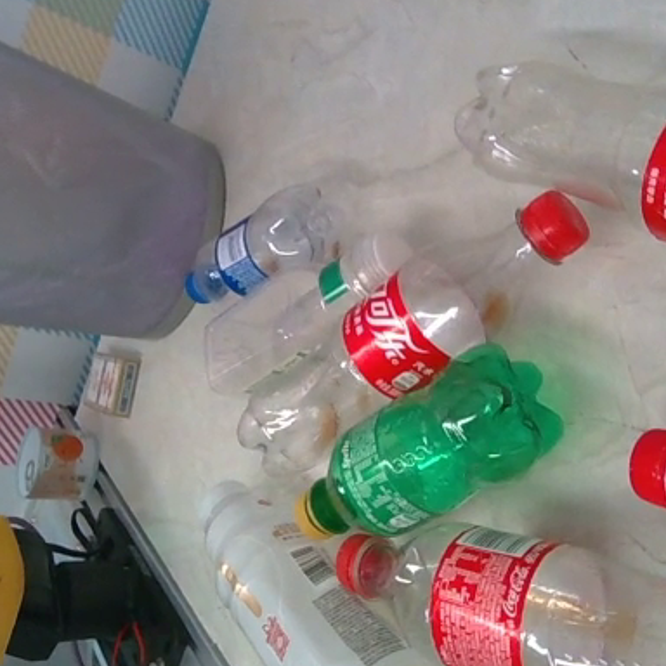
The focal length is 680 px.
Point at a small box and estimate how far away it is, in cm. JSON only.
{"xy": [113, 377], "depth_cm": 68.9}
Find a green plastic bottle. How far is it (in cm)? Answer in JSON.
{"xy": [467, 432], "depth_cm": 29.5}
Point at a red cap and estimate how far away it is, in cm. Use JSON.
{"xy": [552, 221], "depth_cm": 30.2}
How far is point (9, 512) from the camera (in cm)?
83.7
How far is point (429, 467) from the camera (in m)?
0.307
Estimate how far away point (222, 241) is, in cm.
49.0
